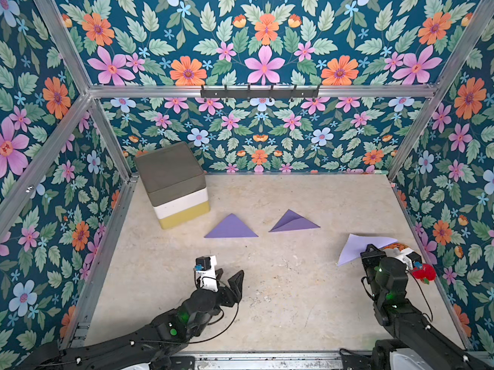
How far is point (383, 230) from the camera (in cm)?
104.5
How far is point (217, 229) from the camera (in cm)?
101.7
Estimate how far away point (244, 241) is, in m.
1.016
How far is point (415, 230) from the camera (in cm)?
110.0
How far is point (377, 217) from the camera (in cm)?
109.1
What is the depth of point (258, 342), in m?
0.803
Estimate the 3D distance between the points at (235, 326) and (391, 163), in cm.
95.1
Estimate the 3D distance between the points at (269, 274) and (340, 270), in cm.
24.1
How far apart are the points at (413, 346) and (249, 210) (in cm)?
67.7
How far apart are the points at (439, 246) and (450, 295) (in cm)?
16.7
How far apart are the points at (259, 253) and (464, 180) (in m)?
0.692
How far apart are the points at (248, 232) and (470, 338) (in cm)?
76.6
